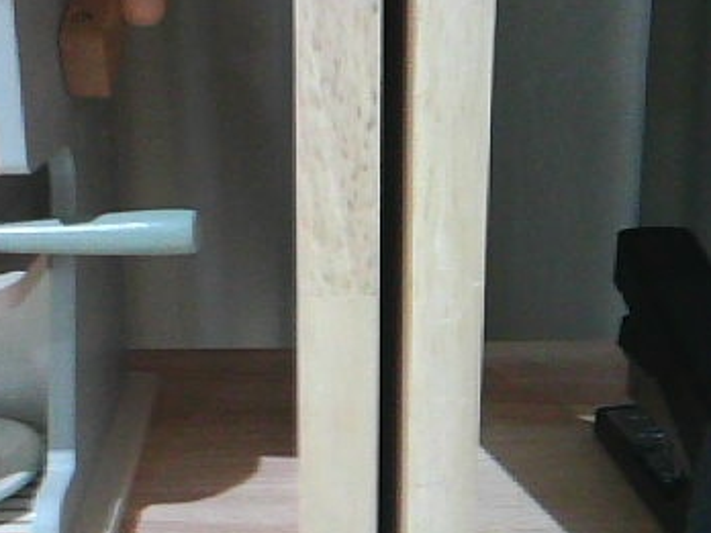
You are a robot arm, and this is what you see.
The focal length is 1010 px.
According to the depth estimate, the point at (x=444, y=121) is 184 millimeters from the camera.
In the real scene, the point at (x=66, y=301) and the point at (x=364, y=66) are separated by 237 millimeters, point to point.
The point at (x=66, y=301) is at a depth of 380 millimeters.
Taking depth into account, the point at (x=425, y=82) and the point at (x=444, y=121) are 8 millimeters apart.
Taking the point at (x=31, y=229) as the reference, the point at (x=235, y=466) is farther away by 119 millimeters.
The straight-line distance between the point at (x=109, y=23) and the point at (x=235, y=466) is 205 millimeters.
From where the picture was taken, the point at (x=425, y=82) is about 181 millimeters away.
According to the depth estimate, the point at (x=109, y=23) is 358 millimeters from the camera.
